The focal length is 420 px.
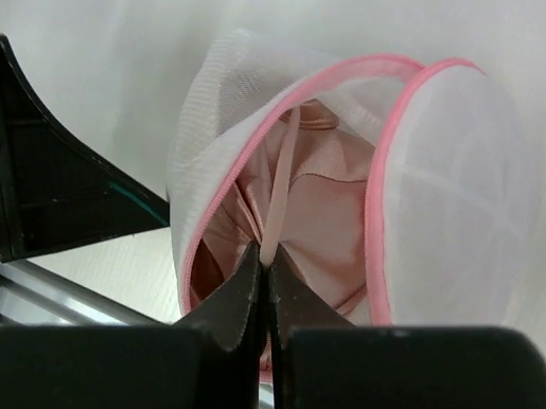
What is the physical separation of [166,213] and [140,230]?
0.016m

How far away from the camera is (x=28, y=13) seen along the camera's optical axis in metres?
0.340

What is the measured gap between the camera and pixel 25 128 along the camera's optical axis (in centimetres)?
18.5

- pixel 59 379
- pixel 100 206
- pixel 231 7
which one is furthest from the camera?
pixel 231 7

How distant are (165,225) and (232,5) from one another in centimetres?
18.3

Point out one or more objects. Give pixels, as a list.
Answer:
- bra (319,194)
- bag (452,183)

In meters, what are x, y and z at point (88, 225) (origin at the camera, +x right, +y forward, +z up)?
(-0.091, 0.203, -0.010)

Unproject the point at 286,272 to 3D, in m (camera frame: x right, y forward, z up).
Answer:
(0.004, 0.115, -0.019)

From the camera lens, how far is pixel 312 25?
29.6 cm

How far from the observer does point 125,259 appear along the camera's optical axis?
0.323 meters

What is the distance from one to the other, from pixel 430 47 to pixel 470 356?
0.954 feet

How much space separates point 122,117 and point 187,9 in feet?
0.320

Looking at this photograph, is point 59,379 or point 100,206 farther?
point 100,206

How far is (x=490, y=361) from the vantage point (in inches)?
1.29

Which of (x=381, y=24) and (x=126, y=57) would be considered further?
(x=126, y=57)

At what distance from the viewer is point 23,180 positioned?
0.185 meters

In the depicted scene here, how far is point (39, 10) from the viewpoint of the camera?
0.338 m

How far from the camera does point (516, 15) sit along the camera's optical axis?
0.889 feet
